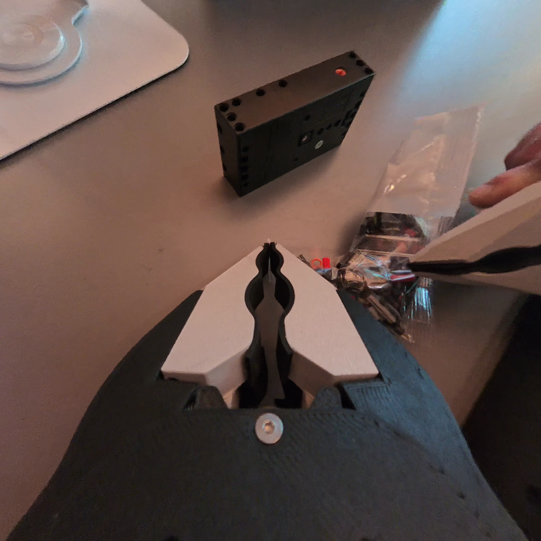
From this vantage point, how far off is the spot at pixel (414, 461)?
1.7 inches
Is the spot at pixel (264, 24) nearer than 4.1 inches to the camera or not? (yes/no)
No
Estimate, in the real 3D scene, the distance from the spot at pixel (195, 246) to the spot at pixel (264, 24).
10.0 inches
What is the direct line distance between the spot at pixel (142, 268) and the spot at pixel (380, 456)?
6.2 inches
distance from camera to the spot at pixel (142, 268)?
6.0 inches
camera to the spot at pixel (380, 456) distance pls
1.8 inches
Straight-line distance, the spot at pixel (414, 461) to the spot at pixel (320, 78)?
7.2 inches
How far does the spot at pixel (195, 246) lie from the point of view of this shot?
6.3 inches
